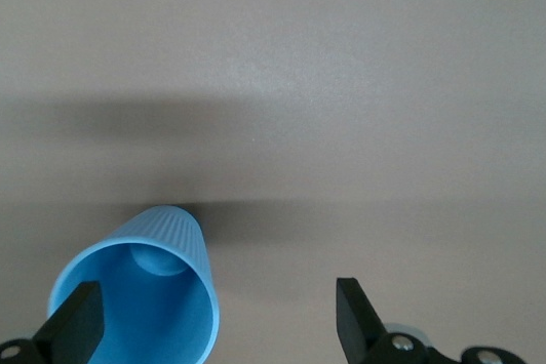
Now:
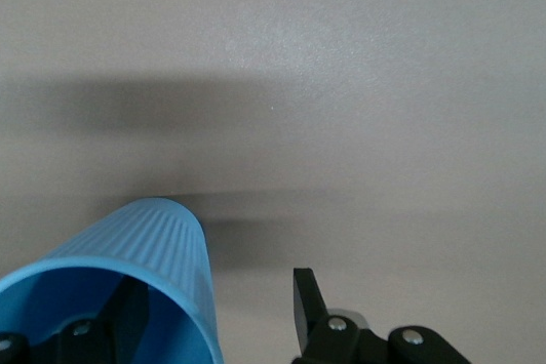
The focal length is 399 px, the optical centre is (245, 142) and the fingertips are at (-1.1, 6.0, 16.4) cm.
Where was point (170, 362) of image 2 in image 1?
[181, 318]
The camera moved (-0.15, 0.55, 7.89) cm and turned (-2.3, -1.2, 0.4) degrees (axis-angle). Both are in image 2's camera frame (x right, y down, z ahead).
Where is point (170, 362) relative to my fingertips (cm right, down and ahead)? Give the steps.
Same point in image 1: (181, 318)
Lens distortion: small
Without the rotation = (181, 318) rotated by (2.3, 1.2, -0.4) degrees = (192, 299)
Parallax in y = 299 − 362 = -63 px
Pixels from centre = 299 − 142 = 157 px
Depth = (focal length × move down − pixels from centre × move ahead) / parallax = (399 × 0.55 − 157 × 7.89) / (-63) = (219.45 − 1238.73) / (-63) = -1019.28 / (-63) = 16.2 cm
Right of the camera ≈ -3.1 cm
Down from the camera ≈ 9.1 cm
From the fingertips = (right, down, depth) − fingertips = (-3.1, 9.1, 16.2) − (-1.1, 6.0, 16.4) = (-2.0, 3.1, -0.2) cm
If I closed now, would that point be between the fingertips? no
